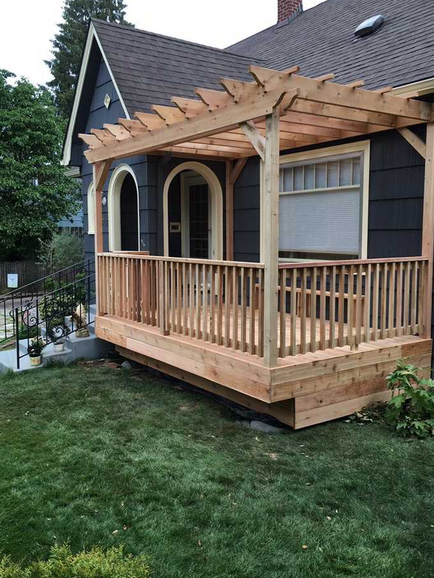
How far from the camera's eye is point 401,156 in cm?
569

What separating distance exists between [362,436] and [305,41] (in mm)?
7758

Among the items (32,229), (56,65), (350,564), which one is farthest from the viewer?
(56,65)

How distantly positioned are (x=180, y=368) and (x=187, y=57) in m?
5.88

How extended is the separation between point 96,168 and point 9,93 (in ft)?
38.9

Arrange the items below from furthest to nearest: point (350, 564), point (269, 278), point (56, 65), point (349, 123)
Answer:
point (56, 65), point (349, 123), point (269, 278), point (350, 564)

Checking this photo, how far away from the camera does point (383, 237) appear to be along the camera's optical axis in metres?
5.98

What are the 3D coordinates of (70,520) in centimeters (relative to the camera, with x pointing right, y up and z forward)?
(-92, -146, 323)

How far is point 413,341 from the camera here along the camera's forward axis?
17.8 ft

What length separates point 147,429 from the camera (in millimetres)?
4810

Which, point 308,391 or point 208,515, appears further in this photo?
point 308,391

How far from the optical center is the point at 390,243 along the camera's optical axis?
593 cm

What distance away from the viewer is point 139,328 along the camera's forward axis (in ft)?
20.9

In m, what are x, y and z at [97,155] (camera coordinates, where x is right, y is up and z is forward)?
(-1.65, 1.84, 6.99)

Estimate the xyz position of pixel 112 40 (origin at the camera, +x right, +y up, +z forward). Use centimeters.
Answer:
(-171, 410, 832)

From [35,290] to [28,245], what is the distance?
265 centimetres

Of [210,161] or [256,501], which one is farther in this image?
[210,161]

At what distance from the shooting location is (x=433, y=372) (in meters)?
5.70

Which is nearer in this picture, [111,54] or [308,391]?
[308,391]

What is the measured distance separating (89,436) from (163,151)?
14.2 feet

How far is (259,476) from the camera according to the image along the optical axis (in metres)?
3.88

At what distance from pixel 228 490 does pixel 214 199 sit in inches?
212

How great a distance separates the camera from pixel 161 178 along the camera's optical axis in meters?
7.77
